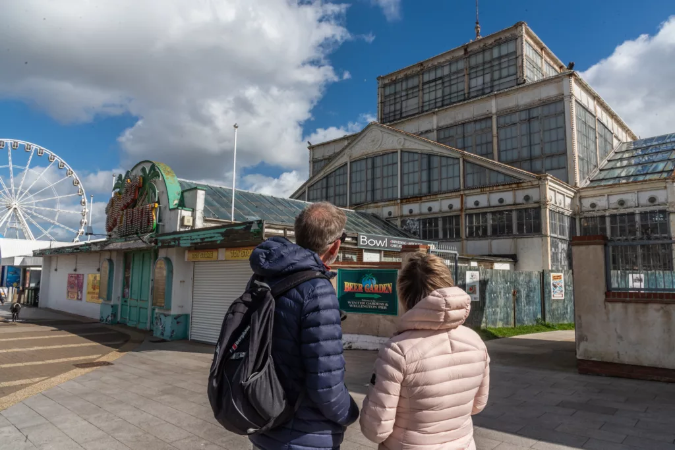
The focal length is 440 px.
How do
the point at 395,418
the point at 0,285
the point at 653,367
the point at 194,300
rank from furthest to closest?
the point at 0,285
the point at 194,300
the point at 653,367
the point at 395,418

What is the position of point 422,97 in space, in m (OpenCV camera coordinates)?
(6.42, -9.56, 32.78)

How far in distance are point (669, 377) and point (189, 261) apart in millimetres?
13184

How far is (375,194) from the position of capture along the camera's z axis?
27438 mm

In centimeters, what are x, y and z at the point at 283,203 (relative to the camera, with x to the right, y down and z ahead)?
(-227, -89, 1842)

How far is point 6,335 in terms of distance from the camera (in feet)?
49.3

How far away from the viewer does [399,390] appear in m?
2.13

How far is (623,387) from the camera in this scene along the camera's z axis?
760cm

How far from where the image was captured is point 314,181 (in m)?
31.1

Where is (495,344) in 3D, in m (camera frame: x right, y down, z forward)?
(4.55, 3.46, 12.56)

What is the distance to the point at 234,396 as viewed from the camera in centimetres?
200

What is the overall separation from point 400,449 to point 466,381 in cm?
49

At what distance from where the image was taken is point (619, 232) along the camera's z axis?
21.4m

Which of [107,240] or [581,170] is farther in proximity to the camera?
[581,170]

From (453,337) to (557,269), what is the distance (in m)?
19.5

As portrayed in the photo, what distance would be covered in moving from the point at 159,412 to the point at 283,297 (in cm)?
551

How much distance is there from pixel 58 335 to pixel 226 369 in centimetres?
1633

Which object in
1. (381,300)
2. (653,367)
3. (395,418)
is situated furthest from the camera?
(381,300)

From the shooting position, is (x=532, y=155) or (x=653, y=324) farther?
(x=532, y=155)

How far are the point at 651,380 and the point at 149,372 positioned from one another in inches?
389

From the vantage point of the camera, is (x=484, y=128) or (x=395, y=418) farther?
(x=484, y=128)

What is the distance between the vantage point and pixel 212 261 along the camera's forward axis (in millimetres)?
14039

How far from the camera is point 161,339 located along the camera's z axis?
1431 cm
